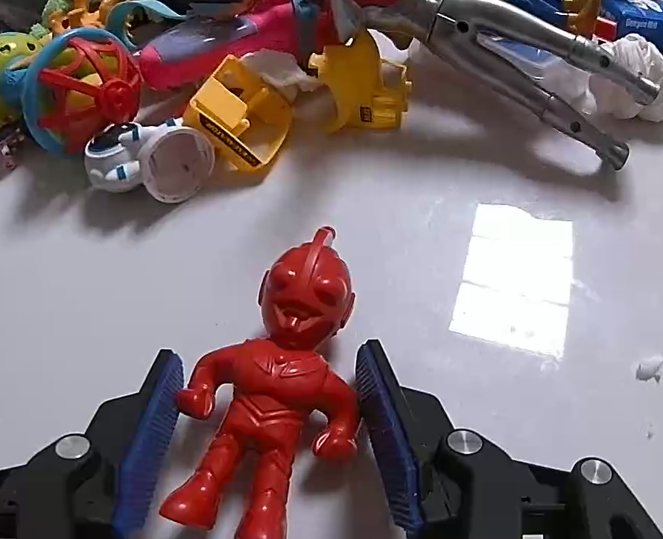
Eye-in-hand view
Operator: At what distance from the camera does the white counter @ (416, 215) appear? A rough figure will do. Use a full sentence.
Robot: The camera is separated from the white counter @ (416, 215) by 0.17m.
Operator: The point at (290, 490) and the point at (90, 231): which is further from the camera? Use a full sentence.
Robot: Between the point at (290, 490) and the point at (90, 231), the one lying at greater depth is the point at (90, 231).
Operator: The point at (644, 396) or the point at (4, 104), farther from camera? Use a full sentence.
Robot: Out of the point at (644, 396) and the point at (4, 104), the one further from the camera is the point at (4, 104).
Operator: Tell me whether the point at (214, 146) is closer to the camera than the point at (168, 355). (yes/no)
Robot: No.
Operator: depth of the point at (54, 194)
A rough figure will do. Use a full sentence.
Robot: From the viewpoint of this photo, the point at (54, 194) is 0.20m away.
Operator: Checking: how far is the point at (290, 490) from the white counter @ (416, 215)? A rough figure will do. Use a full sentence.
Robot: The point at (290, 490) and the white counter @ (416, 215) sit about 0.10m from each other.
Operator: Give the 3D distance separating the point at (214, 146) and the point at (90, 231). A rough figure will do. Use a full sentence.
Robot: Taking depth into account, the point at (214, 146) and the point at (90, 231) are 0.07m apart.
